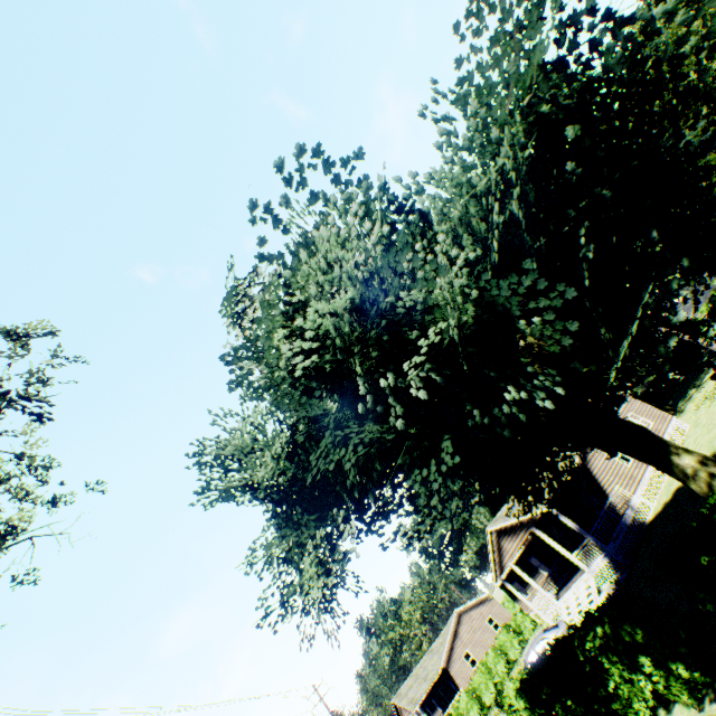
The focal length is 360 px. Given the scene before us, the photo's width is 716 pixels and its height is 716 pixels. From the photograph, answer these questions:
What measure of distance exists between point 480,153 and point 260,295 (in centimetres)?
425

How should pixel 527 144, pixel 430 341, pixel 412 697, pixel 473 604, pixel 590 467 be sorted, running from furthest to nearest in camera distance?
pixel 473 604, pixel 412 697, pixel 590 467, pixel 527 144, pixel 430 341

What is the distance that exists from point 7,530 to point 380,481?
13.5m

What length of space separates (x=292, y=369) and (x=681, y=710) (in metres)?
11.5

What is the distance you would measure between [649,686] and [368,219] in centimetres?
1255

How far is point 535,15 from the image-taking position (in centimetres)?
436

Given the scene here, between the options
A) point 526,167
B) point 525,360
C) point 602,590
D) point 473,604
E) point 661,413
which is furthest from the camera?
point 473,604

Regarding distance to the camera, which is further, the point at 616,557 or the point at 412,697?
the point at 412,697

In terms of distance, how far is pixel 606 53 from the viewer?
4879mm

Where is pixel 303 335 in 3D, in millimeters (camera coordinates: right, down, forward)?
(-1010, -427, 6664)

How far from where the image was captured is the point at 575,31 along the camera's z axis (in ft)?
14.8

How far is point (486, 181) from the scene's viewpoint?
6.25 metres

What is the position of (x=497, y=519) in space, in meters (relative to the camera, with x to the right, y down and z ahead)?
(9.84, 11.42, 25.30)

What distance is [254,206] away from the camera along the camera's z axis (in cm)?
900

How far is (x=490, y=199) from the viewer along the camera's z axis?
238 inches

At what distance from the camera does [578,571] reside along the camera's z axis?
24250 millimetres

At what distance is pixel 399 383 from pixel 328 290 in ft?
5.53

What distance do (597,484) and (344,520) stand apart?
22.6 m

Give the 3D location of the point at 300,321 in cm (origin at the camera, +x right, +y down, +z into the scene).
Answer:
(-83, -53, 518)

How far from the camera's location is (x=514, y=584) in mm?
34562

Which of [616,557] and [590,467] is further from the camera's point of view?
[590,467]

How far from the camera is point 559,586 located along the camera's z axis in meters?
27.2

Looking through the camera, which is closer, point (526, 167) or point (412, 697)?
point (526, 167)
